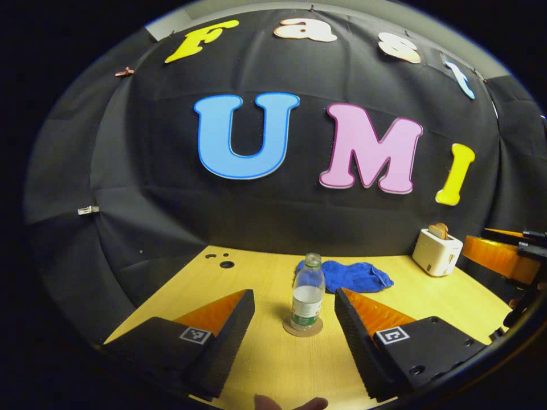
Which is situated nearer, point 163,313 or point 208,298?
point 163,313

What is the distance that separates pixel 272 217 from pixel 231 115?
1.342ft

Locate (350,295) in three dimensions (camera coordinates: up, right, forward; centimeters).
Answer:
(-8.2, 5.9, 12.1)

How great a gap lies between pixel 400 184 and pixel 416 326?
62.0cm

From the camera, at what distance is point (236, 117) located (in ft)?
1.679

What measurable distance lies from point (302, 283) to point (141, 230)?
2.394 feet

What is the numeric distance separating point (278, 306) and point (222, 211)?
1.342 ft

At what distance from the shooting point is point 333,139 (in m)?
0.505

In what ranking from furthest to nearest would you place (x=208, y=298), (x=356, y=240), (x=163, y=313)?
(x=356, y=240) > (x=208, y=298) > (x=163, y=313)

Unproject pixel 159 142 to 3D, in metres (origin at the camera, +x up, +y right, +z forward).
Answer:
(0.270, -0.444, 0.564)

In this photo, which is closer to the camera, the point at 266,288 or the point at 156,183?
the point at 266,288

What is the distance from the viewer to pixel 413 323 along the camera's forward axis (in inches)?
2.20

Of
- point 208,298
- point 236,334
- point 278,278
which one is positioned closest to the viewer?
point 236,334

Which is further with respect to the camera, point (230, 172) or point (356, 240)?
point (356, 240)

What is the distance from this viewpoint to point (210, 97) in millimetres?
490

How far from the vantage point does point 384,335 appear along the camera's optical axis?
0.055 m

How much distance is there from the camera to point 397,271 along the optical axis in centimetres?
56.3

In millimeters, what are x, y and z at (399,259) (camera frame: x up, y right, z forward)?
(-280, 557, 654)

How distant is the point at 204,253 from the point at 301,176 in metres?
0.519

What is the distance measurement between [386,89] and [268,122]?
431 mm

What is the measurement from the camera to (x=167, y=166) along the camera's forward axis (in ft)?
1.963

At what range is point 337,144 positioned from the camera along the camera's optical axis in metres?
0.506

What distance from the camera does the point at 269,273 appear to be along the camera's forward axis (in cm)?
59.6
